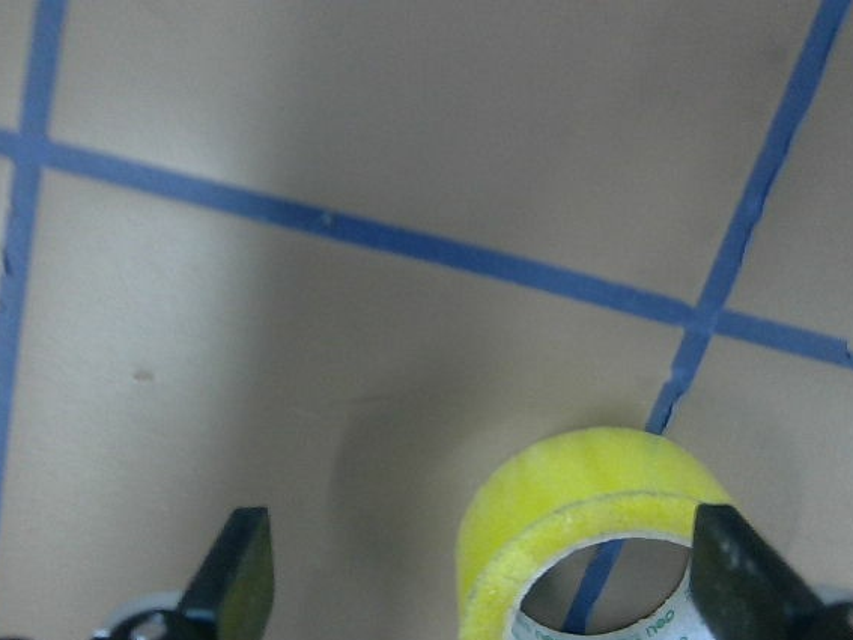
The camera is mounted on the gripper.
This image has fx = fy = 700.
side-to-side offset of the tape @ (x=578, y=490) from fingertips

right: 3.5 cm

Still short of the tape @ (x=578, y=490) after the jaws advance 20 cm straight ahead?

no

